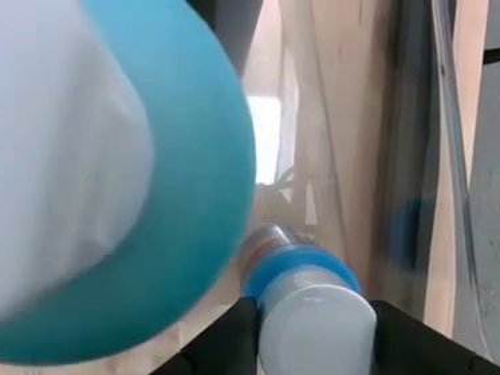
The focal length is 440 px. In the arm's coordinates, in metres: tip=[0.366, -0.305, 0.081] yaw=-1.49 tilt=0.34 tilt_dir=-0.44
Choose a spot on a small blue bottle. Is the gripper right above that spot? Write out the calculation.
Small blue bottle: pixel (304, 322)
Spot straight below the gripper: (313, 318)
Gap right in the image ≈ -0.007 m
Gap up in the image ≈ 0.005 m
Image right, in the arm's axes = (cos(yaw), sin(yaw)) = (cos(-1.49), sin(-1.49)) = (0.081, -0.997)
Image up, in the arm's axes = (-sin(yaw), cos(yaw)) = (0.997, 0.081)
Move = gap right × image right + gap up × image up = -0.007 × (0.081, -0.997) + 0.005 × (0.997, 0.081) = (0.004, 0.007) m
Target = tip + move = (0.366, -0.305) + (0.004, 0.007) = (0.370, -0.298) m
Length of the move = √(0.004² + 0.007²) = 0.008 m
Lined up (within 0.02 m)? 0.008 < 0.02, so yes
